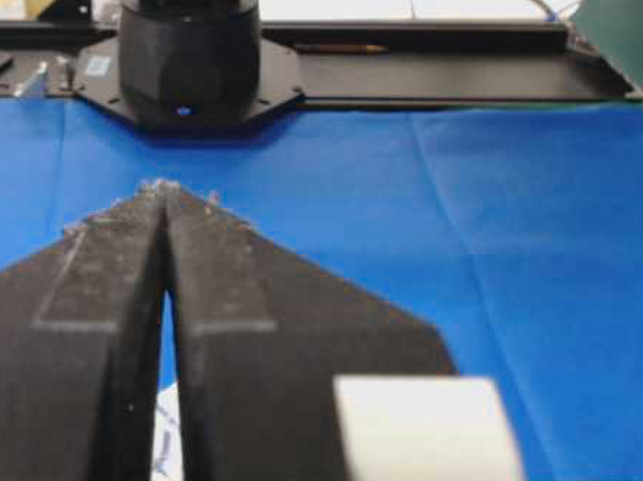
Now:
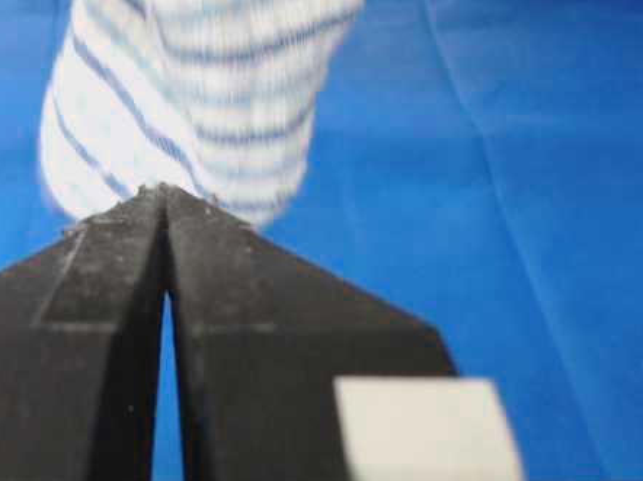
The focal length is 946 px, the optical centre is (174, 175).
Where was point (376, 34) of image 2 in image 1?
[367, 158]
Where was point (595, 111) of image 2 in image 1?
[581, 231]
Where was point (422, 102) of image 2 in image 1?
[413, 223]
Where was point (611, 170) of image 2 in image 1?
[598, 289]
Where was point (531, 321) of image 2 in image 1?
[524, 437]
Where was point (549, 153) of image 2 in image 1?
[537, 272]
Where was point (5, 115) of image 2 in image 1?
[10, 236]
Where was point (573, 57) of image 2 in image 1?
[558, 180]
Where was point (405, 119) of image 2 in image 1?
[397, 240]
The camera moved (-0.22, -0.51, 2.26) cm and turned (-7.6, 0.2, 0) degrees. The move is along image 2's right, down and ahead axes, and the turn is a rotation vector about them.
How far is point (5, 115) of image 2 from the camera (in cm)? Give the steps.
In image 1: (10, 236)
Lens distortion: small
With the camera's turn undone = (10, 236) rotated by (7.6, -0.2, 0) degrees = (7, 110)
Parallax in y = 110 - 115 = -5 px, too small to triangulate
Depth ≈ 63.8 cm
